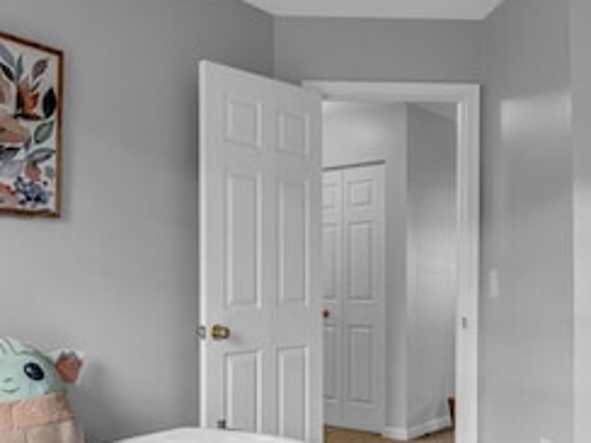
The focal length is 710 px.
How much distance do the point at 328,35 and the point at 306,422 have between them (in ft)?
6.40

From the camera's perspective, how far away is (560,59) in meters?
3.15

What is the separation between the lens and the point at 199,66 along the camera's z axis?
3084 millimetres

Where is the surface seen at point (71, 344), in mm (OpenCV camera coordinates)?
(-848, 467, 2567)

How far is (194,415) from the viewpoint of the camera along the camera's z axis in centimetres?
308

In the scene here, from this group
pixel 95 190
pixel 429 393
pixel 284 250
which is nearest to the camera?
pixel 95 190

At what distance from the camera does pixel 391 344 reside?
539 centimetres

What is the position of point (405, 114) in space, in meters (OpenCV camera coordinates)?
(0.77, -0.76, 5.47)

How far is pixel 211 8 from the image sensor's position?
11.0 ft

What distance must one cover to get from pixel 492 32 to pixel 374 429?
9.86ft

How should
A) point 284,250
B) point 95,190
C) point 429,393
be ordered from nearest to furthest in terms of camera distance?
point 95,190, point 284,250, point 429,393

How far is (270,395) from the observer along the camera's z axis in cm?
317

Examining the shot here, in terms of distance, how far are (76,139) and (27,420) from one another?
1181mm

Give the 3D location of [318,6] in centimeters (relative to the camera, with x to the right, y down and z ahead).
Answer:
(9, -104, 366)

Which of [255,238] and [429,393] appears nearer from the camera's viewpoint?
[255,238]

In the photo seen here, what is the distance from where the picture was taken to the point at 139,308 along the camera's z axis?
2.86m

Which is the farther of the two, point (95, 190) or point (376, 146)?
point (376, 146)

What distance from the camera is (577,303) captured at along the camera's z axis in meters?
2.99

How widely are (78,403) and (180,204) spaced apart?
38.0 inches

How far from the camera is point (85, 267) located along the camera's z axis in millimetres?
2655

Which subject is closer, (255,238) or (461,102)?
(255,238)

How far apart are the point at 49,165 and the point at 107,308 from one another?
0.60m

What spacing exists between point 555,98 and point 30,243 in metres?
2.21
